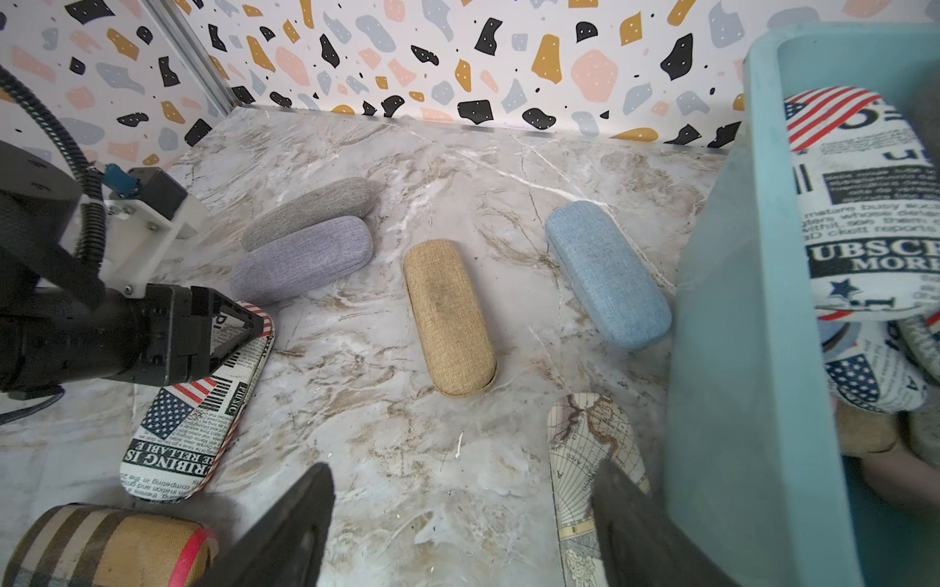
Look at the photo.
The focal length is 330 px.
Estimate how much forward motion is left before the fingertips come level with the teal tub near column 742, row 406. (in millimetres) Answer in a sentence.
In the gripper's forward direction, the gap from the tips to the teal tub measures 41 millimeters.
How far left/right must the TCP travel to sit in line with the teal tub (millimetres)? Answer in a sentence.
In the left-right direction, the teal tub is displaced from the claw by 115 millimeters right.
